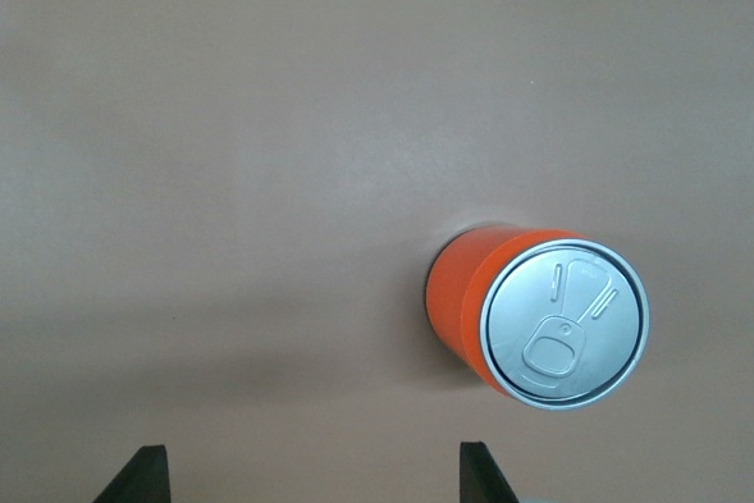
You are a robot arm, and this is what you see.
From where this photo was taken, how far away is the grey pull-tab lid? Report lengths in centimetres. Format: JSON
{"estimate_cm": 46.0}

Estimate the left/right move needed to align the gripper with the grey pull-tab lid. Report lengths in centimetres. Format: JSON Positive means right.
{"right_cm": 21.7}

